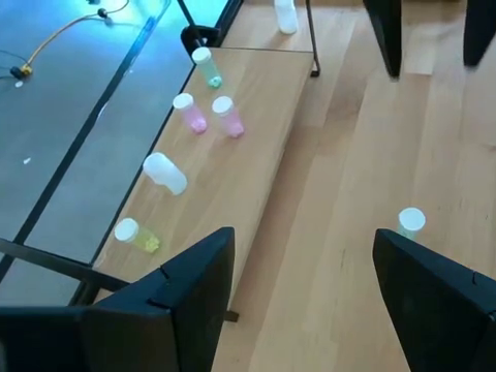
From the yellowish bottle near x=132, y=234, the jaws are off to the right as seen in the photo.
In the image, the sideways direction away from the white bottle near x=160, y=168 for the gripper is right.
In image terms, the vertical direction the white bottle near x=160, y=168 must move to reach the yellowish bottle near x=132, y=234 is down.
